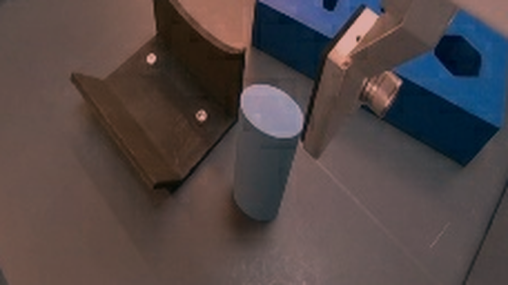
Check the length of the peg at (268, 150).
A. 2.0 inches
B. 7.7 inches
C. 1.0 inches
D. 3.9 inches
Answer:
D
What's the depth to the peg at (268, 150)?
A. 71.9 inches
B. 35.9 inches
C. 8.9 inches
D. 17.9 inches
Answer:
C
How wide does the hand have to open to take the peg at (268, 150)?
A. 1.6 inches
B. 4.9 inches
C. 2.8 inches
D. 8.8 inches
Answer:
A
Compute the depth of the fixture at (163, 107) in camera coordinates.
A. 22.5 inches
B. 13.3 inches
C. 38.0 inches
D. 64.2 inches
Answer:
B
